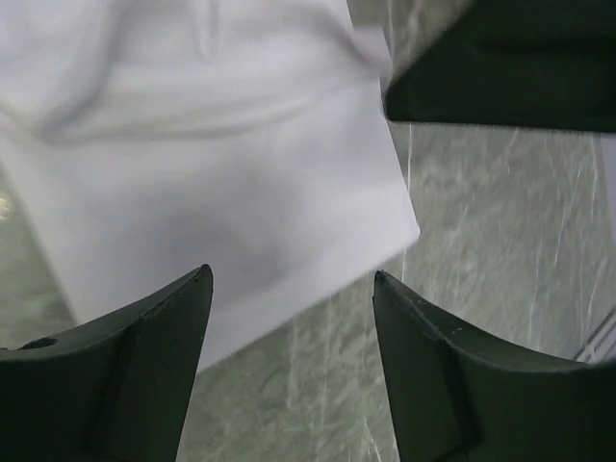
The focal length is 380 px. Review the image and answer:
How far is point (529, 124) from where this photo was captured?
11.2 cm

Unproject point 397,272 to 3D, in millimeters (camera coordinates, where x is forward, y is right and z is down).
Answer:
(306, 74, 32)

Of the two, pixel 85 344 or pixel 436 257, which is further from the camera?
pixel 436 257

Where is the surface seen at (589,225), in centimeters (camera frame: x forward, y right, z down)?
(52.2, 39.7, -1.1)

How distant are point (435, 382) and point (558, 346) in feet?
1.66

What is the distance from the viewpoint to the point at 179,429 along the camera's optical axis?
0.12 meters

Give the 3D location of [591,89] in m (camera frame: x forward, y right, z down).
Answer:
(0.103, 0.079, -0.040)

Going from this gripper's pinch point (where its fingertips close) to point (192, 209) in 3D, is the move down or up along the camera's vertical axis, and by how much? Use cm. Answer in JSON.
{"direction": "up", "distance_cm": 3.1}

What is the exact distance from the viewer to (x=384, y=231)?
298mm

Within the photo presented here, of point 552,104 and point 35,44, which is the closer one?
point 552,104

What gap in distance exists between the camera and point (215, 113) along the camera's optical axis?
21.9 cm

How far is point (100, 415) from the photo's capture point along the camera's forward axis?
0.234 feet

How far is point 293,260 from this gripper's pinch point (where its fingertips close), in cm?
10.2

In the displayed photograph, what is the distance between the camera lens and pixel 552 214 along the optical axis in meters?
0.46

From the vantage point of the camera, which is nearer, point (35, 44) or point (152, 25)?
point (35, 44)

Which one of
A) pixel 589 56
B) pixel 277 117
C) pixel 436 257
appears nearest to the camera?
pixel 589 56

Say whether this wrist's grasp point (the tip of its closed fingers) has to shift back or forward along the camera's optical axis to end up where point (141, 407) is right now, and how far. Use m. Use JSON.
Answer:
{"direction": "back", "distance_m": 0.060}

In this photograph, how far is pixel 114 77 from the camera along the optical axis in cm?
19.0

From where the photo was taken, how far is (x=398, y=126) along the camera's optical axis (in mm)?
305

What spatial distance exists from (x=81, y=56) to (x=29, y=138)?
0.155 feet

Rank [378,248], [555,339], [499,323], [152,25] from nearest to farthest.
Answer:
[152,25], [378,248], [499,323], [555,339]

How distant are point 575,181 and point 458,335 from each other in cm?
52.8

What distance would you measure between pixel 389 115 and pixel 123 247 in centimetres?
14.7

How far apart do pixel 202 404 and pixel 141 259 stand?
0.09 m

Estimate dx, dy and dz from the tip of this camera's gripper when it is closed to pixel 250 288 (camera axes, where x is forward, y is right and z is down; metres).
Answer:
(0.085, -0.029, 0.016)

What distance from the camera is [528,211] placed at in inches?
16.72

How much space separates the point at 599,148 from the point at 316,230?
512mm
